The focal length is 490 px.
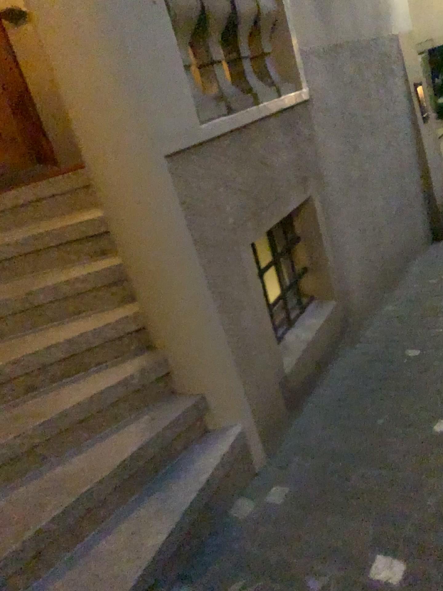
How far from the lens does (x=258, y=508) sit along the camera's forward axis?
74.6 inches

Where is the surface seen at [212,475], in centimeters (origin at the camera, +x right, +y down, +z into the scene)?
(-3, 71, 187)

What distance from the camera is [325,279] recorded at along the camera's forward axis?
3041mm

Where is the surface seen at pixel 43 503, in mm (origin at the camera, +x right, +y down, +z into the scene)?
(-571, 693, 1595)

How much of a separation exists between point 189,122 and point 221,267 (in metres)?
0.59

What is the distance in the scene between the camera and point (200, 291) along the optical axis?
6.16ft

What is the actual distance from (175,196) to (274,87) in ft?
4.02

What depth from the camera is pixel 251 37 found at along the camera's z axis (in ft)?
8.36

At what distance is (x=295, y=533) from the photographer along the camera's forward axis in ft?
5.67

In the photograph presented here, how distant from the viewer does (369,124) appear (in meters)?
4.09

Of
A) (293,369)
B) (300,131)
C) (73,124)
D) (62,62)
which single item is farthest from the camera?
(300,131)

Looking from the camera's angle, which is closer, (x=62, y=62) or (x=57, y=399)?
(x=62, y=62)

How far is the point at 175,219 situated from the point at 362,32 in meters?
3.15

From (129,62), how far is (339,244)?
2.10 meters

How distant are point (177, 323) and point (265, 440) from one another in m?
0.84

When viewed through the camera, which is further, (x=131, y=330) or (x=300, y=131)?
(x=300, y=131)

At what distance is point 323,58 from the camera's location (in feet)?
10.6

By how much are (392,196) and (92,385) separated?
3680 mm

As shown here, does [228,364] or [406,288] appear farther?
[406,288]

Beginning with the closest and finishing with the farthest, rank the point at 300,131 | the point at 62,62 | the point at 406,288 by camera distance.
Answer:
the point at 62,62
the point at 300,131
the point at 406,288

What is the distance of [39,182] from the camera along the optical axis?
243cm

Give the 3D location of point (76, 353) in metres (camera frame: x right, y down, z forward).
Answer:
(-0.58, 0.26, 1.99)

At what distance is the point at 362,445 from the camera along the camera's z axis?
84.6 inches
